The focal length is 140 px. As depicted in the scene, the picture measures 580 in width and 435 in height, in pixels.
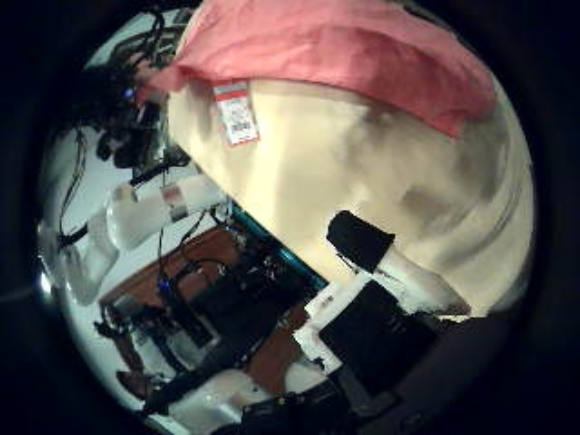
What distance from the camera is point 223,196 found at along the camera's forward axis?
0.36m

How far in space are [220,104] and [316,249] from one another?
8.89 inches

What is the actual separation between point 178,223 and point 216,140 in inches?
67.94

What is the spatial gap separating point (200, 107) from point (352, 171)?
0.32 meters

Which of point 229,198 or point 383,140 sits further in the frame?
point 229,198

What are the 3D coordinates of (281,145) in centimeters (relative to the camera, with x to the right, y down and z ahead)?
(-0.4, -7.9, 14.8)

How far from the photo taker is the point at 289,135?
13.7 centimetres

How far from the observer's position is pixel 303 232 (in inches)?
7.34

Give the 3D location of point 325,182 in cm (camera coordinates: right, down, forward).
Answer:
(4.2, -3.3, 13.6)

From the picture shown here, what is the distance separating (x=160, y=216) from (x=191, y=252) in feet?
4.68

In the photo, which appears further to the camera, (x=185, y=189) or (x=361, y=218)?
(x=185, y=189)

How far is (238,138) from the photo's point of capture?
15.3 cm

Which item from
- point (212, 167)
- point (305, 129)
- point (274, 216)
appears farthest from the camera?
point (212, 167)

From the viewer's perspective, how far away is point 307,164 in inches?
5.50

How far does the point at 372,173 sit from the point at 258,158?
14.2 centimetres

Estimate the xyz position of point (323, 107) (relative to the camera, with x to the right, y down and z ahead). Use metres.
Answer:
(0.035, -0.097, 0.103)

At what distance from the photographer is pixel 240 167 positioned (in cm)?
21.2

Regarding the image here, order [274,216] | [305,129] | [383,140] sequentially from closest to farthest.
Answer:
[383,140], [305,129], [274,216]

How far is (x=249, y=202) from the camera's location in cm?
23.6

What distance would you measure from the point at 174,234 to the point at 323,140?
6.015 ft

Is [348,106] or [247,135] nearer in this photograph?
[348,106]

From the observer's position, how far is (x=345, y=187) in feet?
0.41

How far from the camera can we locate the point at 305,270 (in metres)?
0.30
